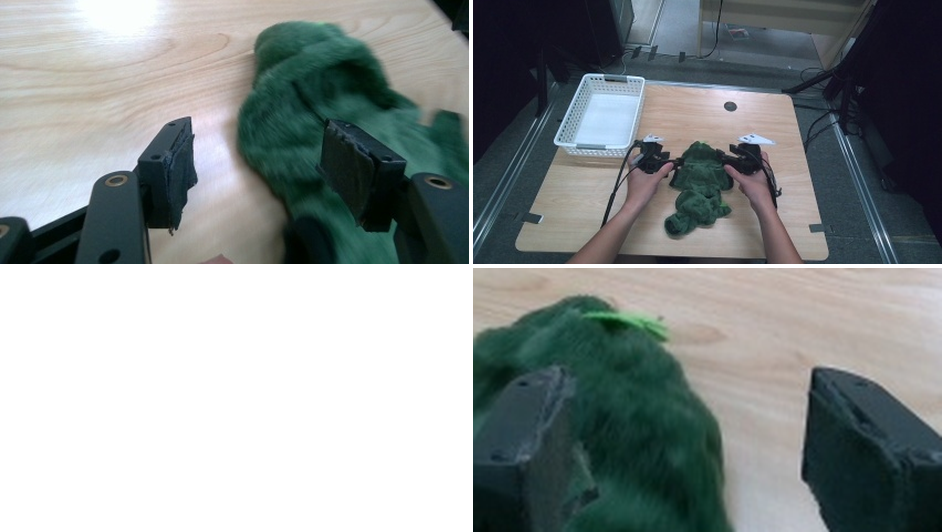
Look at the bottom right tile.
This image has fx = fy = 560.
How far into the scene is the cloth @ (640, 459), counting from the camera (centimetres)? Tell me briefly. Measured from the camera, the cloth @ (640, 459) is 17.2 centimetres away.
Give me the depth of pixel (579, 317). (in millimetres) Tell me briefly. Pixel (579, 317) lies at roughly 196 millimetres from the camera.
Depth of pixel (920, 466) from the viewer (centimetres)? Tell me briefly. In camera coordinates, pixel (920, 466) has a depth of 7.4 centimetres.
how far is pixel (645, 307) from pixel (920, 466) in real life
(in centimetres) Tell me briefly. The distance separating pixel (920, 466) and pixel (645, 307) is roughly 18.1 centimetres.
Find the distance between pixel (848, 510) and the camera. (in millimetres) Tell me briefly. Seen from the camera, pixel (848, 510) lies at a depth of 90 millimetres.
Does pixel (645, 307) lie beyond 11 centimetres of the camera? Yes
